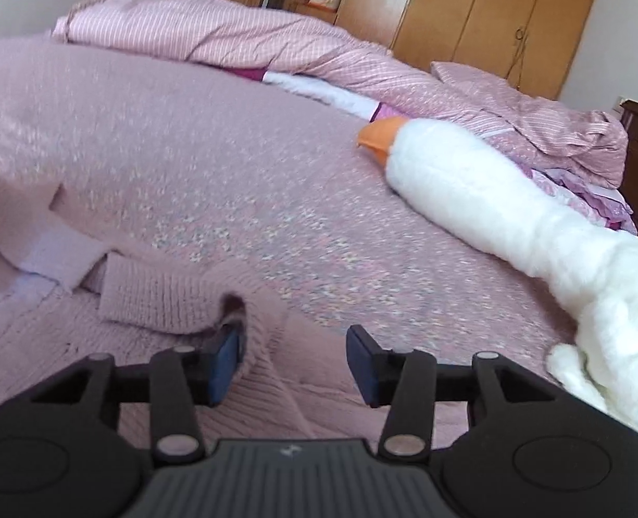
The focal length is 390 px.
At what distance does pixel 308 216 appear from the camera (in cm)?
36.9

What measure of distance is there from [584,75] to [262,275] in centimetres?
263.7

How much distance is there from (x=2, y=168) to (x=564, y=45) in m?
2.935

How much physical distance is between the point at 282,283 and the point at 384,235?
15.5 centimetres

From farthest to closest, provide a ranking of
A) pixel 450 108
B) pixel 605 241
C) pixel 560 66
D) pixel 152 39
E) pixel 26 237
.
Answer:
pixel 560 66 > pixel 450 108 > pixel 152 39 > pixel 605 241 > pixel 26 237

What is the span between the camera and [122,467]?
0.047m

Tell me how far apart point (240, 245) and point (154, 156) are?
17.0 cm

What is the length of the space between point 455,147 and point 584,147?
26.64 inches

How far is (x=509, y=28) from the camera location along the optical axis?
1.992 metres

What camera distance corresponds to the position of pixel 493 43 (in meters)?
2.076

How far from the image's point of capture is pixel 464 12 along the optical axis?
2006mm

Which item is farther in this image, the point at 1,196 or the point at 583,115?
the point at 583,115

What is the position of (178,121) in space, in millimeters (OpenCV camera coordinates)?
(-189, -187, 477)

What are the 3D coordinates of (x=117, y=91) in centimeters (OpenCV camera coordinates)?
(-31.5, -26.4, 50.6)

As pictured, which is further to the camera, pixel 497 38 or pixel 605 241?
pixel 497 38

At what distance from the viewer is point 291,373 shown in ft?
0.681

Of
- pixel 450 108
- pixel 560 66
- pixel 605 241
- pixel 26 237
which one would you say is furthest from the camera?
pixel 560 66

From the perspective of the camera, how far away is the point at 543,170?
903mm

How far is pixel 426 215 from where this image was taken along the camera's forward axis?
0.459 metres

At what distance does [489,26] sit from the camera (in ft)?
6.621

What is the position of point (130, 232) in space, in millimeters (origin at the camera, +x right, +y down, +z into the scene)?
(-140, -19, 263)

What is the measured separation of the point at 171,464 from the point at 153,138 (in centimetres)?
43.6
